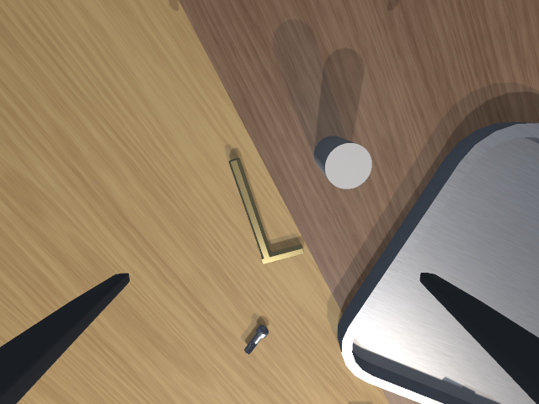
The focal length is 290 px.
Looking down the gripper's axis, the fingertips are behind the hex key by 9.1 cm.
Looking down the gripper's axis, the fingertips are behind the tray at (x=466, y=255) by 9.5 cm.
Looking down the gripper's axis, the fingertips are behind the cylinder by 5.0 cm.
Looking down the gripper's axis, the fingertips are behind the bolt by 9.6 cm.
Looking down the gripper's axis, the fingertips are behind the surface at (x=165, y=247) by 10.0 cm.
